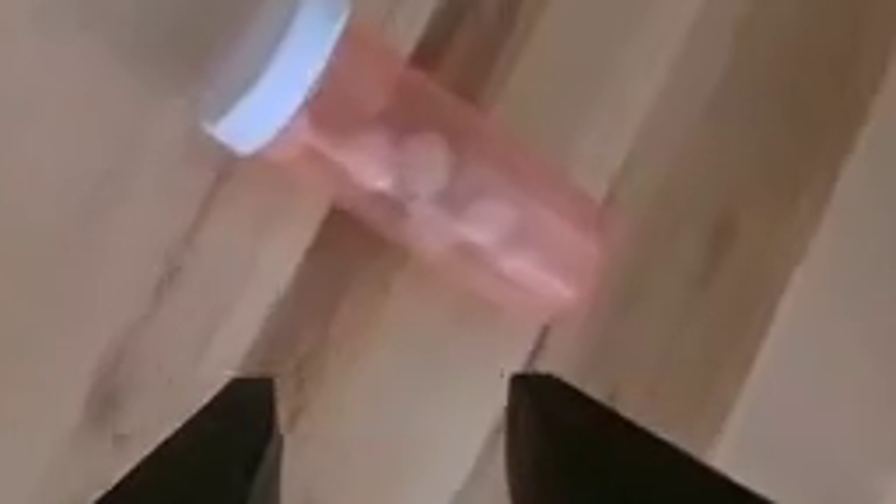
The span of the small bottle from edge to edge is 2.1 cm.
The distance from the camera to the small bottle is 14.8 cm.
